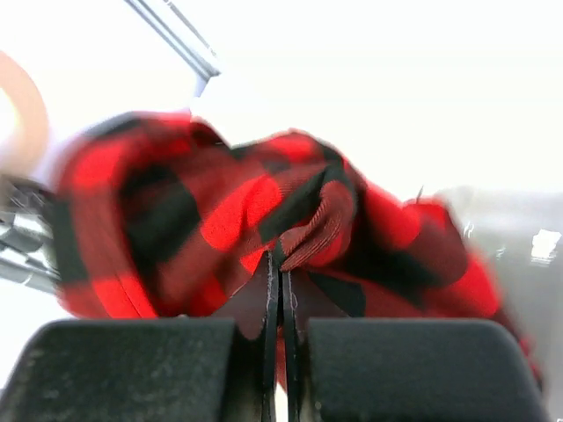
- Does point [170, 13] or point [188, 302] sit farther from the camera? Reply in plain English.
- Point [170, 13], by depth.
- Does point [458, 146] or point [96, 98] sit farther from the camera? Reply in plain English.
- Point [96, 98], by depth.
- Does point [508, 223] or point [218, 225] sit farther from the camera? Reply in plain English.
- Point [508, 223], by depth.
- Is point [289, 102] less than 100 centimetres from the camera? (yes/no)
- yes
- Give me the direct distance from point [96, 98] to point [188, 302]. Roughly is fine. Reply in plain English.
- About 79 centimetres apart.
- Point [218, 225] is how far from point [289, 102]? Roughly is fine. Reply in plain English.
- Looks like 64 centimetres.
